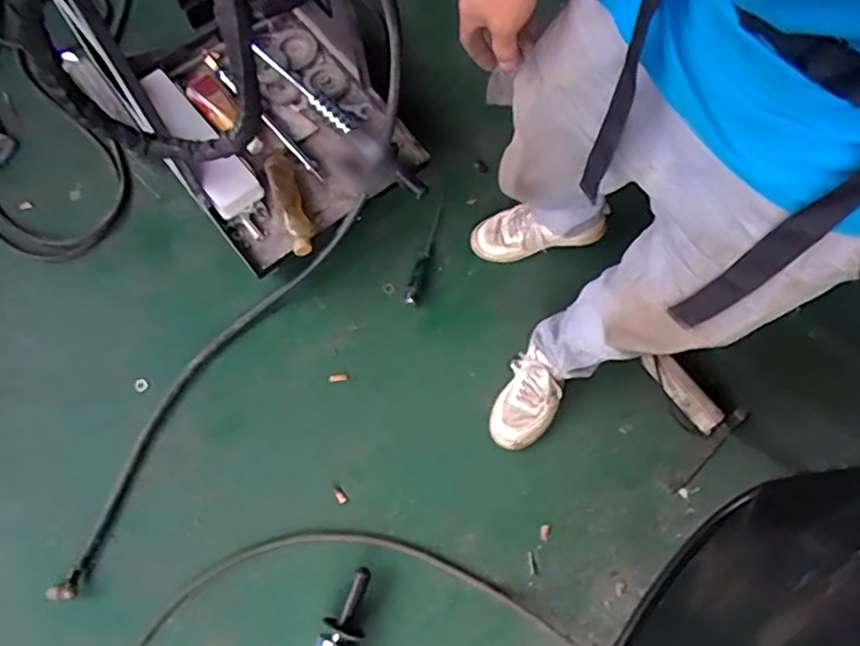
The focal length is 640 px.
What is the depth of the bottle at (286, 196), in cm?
117.8
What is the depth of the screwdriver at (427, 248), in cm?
126.1
